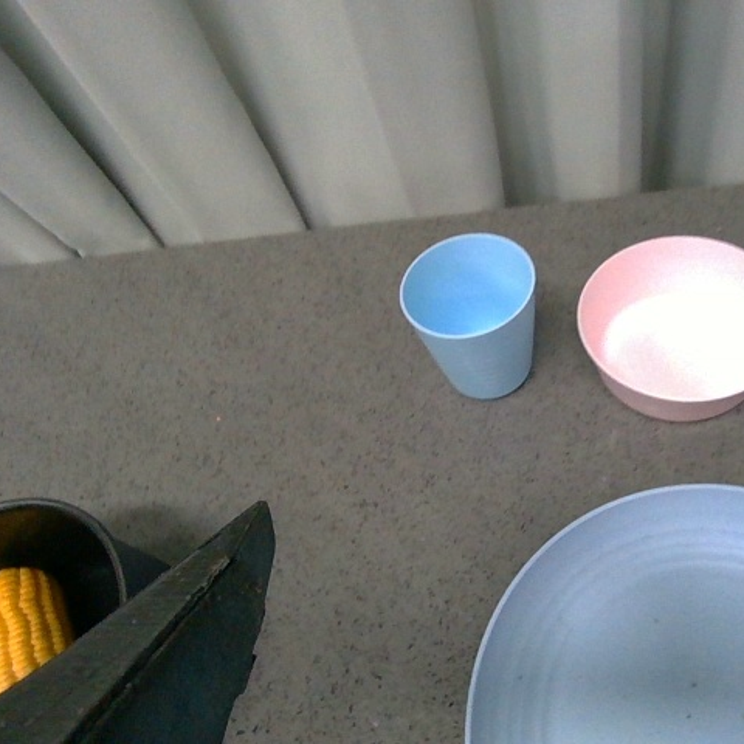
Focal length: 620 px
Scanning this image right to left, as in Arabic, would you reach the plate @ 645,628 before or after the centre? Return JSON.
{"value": "before"}
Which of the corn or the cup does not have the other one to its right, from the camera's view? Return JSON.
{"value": "the cup"}
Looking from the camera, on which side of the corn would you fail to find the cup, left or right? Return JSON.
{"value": "left"}
